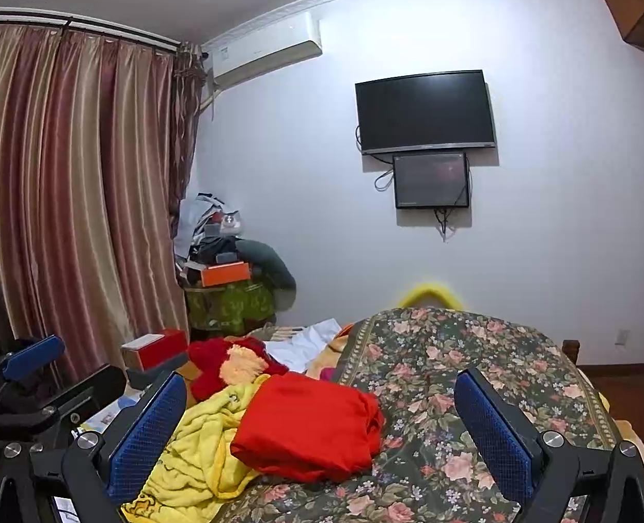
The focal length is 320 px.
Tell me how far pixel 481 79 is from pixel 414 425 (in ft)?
5.477

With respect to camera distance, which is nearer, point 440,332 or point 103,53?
point 440,332

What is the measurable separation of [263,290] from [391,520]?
1.790 metres

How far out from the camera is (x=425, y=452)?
1.514 ft

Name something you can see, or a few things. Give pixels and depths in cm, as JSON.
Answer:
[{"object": "yellow garment", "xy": [193, 466], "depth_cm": 50.8}]

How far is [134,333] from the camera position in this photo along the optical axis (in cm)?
169.1

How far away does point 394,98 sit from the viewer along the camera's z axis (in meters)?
1.573

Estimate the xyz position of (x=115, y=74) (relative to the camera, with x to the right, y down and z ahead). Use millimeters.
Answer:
(-1386, -1294, 1543)

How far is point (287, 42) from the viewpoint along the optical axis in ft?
5.579

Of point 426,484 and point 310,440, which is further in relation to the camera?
point 310,440

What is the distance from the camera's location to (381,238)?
1.815 metres

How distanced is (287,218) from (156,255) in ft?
2.948

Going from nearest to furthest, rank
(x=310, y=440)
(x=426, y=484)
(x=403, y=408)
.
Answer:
(x=426, y=484) < (x=310, y=440) < (x=403, y=408)

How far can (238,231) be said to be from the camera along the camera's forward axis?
202.5cm

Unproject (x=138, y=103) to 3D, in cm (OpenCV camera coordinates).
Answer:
(-127.0, -112.3, 175.3)

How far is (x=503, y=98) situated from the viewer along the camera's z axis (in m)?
1.358

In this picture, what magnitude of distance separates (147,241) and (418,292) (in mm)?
1701

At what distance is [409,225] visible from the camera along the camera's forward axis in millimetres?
1729
